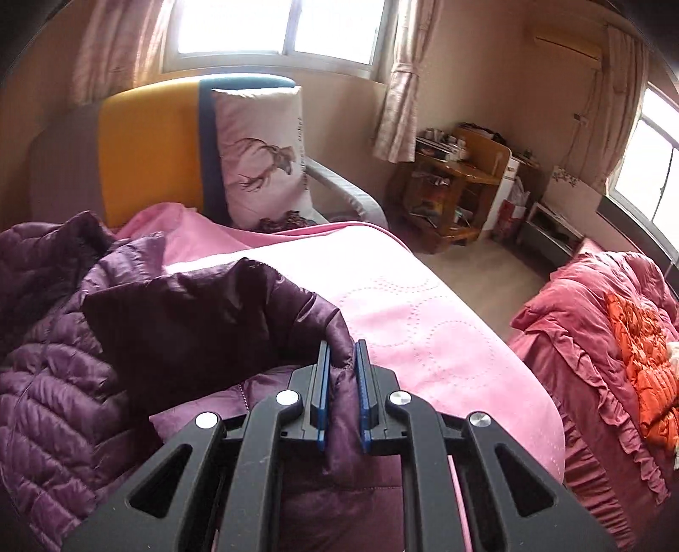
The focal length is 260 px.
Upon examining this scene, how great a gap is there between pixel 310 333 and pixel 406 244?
5.355ft

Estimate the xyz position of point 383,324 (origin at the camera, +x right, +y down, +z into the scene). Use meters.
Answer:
(0.061, 0.055, 0.339)

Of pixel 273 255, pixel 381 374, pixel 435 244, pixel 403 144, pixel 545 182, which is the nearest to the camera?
pixel 381 374

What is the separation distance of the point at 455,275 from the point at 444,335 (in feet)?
4.366

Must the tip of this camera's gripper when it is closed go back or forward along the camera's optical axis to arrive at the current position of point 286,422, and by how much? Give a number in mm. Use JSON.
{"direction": "back", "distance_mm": 62}

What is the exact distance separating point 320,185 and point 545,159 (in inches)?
102.00

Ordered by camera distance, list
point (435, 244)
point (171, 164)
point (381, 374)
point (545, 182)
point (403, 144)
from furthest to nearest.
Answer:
point (545, 182) > point (435, 244) > point (403, 144) > point (171, 164) > point (381, 374)

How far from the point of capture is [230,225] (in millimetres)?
905

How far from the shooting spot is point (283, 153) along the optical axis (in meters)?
0.826

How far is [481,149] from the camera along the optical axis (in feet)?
5.366

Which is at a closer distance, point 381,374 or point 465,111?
point 381,374

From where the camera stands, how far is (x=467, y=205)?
71.97 inches

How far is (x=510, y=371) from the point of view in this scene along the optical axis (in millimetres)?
297

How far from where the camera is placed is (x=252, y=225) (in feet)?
2.872

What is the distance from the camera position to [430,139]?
1609 millimetres

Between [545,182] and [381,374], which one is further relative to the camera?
[545,182]

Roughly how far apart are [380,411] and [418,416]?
1.3 centimetres

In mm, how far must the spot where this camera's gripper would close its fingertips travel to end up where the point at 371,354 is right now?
181

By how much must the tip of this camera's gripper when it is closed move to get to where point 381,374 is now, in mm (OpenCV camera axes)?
(15, -2, -37)

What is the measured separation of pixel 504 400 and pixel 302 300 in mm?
297

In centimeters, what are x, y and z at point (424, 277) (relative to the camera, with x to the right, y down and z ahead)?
(15.1, -1.0, 43.8)

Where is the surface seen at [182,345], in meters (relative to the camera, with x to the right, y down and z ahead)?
(-0.096, 0.039, 0.137)

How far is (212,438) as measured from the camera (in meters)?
0.054

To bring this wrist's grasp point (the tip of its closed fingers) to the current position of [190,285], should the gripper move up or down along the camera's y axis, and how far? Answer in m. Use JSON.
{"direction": "up", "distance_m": 0.035}

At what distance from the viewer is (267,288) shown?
0.143 m

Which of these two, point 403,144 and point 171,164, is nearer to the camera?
point 171,164

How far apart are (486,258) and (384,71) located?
4.979 ft
